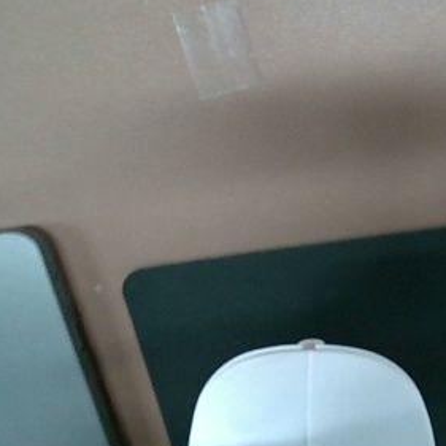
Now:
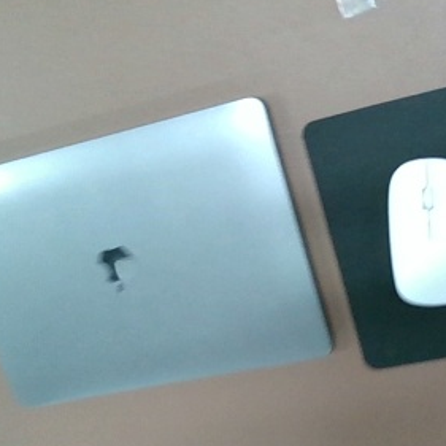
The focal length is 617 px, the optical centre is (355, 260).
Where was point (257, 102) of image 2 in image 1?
[33, 244]
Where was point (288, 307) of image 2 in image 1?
out of view
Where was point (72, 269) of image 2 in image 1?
out of view
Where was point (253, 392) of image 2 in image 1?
out of view
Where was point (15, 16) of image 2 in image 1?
out of view
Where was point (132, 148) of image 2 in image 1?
out of view
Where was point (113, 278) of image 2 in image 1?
out of view
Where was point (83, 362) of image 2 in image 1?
out of view
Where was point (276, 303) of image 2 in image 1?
out of view
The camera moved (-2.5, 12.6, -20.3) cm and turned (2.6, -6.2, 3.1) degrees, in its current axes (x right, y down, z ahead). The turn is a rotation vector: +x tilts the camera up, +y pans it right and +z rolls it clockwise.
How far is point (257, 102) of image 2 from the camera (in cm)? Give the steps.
In image 1: (33, 244)
Lens distortion: small
With the camera's turn undone = (33, 244) rotated by (-2.6, 6.2, -3.1) degrees = (114, 287)
Disparity in y = 287 − 102 = 185 px
Pixels from centre = 287 − 260 = 27 px
Depth = (focal length × move down − pixels from centre × move ahead) / disparity = (617 × 12.6 − 27 × (-20.3)) / 185 = (7774.2 − (-548.1)) / 185 = 8322.3 / 185 = 45.0 cm
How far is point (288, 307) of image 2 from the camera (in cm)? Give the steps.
In image 1: out of view, so can't triangulate
Depth by eye ≈ 49.3 cm
